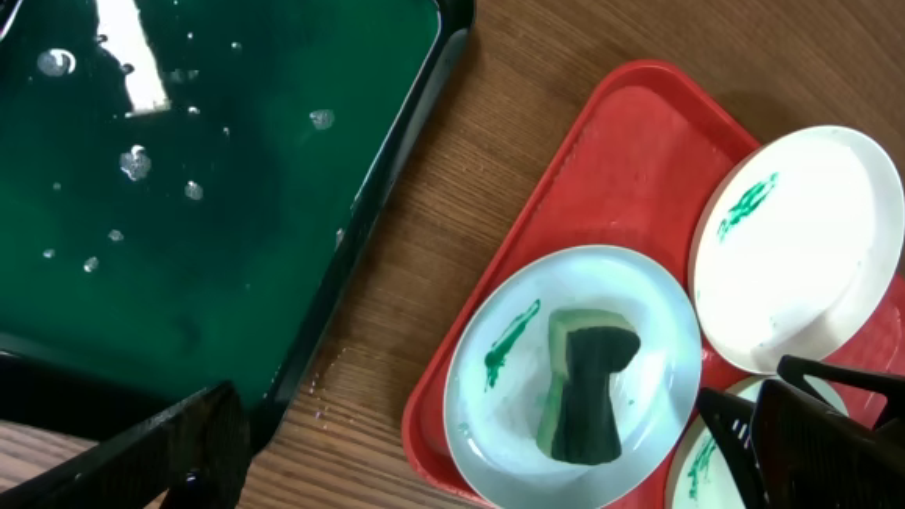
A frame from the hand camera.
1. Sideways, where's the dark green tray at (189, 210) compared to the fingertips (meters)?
0.156 meters to the left or so.
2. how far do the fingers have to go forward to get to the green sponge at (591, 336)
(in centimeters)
Still 17.4 centimeters.
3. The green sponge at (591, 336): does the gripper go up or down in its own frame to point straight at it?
It's down.
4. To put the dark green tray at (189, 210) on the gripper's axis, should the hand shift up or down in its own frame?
Move the gripper down.
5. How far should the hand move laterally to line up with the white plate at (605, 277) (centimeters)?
Probably 6.9 centimeters to the right.
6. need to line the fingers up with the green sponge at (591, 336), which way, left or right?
Right, I think.
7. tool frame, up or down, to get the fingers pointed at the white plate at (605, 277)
It's down in the gripper's frame.
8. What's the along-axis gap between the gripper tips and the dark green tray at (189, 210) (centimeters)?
The dark green tray at (189, 210): 16.0 centimeters.
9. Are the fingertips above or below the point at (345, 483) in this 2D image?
The fingertips appear above the point at (345, 483) in the 2D image.
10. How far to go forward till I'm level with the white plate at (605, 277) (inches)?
The white plate at (605, 277): 8.6 inches.
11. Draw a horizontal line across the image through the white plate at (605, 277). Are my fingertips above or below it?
In the image, the fingertips are below the white plate at (605, 277).
